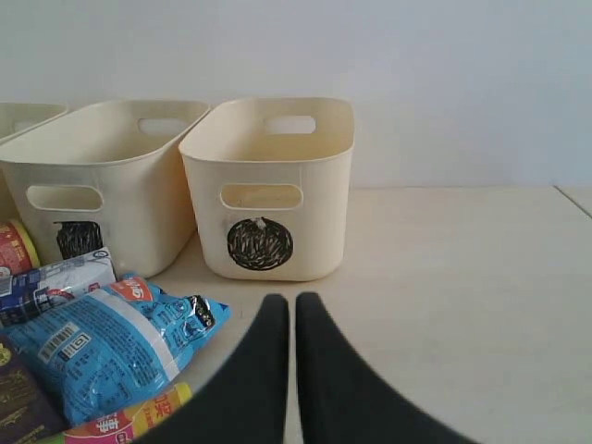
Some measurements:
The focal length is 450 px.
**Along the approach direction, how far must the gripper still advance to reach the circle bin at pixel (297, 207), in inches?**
about 12.0 in

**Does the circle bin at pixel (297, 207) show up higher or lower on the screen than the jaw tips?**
higher

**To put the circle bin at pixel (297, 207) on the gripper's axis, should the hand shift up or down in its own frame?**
down

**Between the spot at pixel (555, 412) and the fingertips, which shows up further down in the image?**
the spot at pixel (555, 412)

